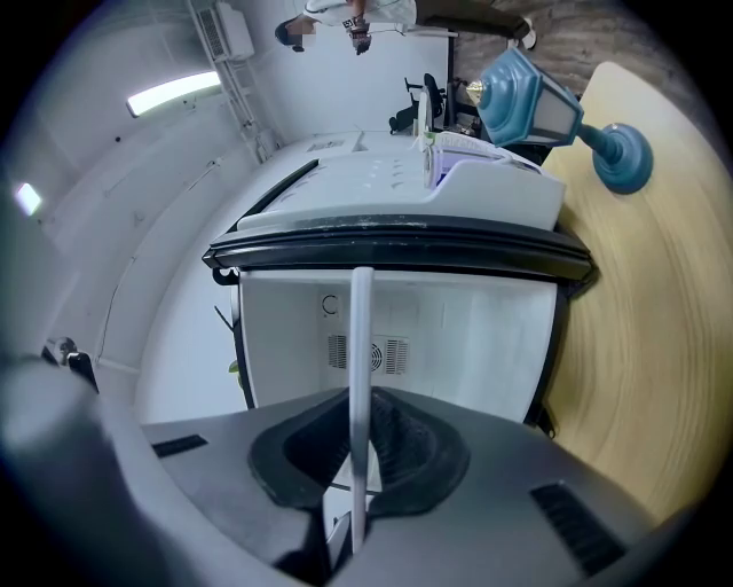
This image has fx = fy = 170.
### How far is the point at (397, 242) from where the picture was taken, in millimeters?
128 mm

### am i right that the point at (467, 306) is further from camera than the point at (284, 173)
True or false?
false

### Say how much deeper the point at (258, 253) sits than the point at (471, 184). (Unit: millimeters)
48 mm

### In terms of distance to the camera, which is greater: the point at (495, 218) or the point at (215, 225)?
the point at (215, 225)

